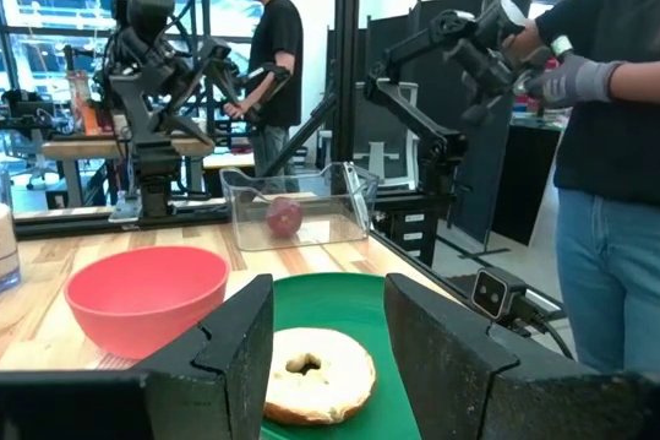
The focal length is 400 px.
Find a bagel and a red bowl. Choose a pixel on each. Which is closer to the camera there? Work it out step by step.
Bagel: pixel (323, 376), depth: about 31.5 cm
Red bowl: pixel (141, 294), depth: about 43.3 cm
Comparison: 31.5 < 43.3
Answer: bagel
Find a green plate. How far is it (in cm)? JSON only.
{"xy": [332, 300], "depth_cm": 45.0}
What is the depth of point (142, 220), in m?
0.720
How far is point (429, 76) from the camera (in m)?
2.792
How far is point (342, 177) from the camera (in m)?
0.787
